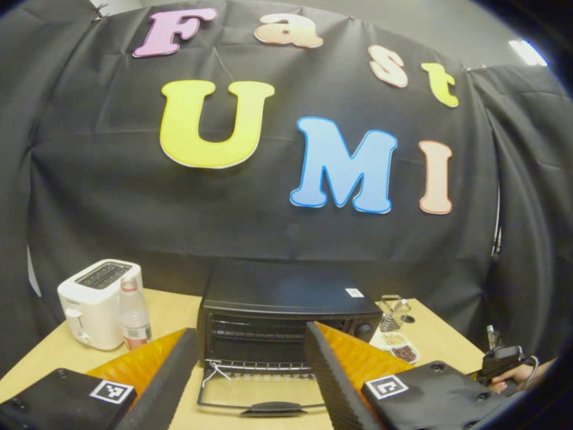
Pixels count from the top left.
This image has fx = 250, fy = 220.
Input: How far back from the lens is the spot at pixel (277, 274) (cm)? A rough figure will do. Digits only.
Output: 55
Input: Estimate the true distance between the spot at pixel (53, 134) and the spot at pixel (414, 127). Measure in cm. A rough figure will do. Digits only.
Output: 134
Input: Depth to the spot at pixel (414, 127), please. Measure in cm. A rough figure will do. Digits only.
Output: 78
